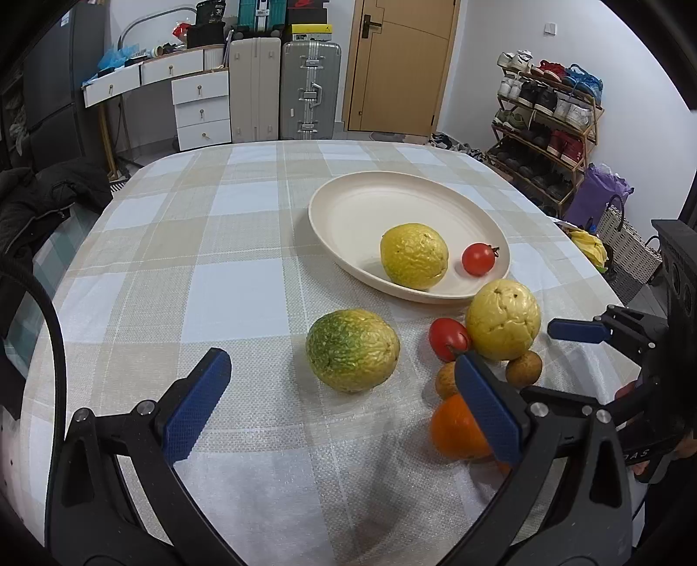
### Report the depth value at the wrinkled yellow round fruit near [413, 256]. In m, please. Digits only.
0.175

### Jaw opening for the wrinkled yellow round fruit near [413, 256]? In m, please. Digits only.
0.049

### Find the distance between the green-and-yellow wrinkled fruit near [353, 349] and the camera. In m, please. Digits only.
0.120

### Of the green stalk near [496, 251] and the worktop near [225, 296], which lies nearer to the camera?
worktop

